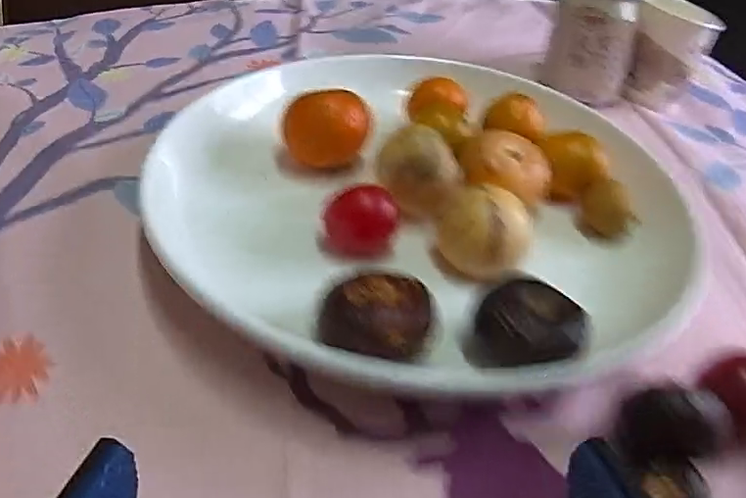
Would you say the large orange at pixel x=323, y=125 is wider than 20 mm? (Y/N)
Y.

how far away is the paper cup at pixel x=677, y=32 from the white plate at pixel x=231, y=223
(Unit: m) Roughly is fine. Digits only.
0.35

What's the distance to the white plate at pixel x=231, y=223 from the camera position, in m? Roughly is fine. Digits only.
0.27

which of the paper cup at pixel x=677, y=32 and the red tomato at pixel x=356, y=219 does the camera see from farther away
paper cup

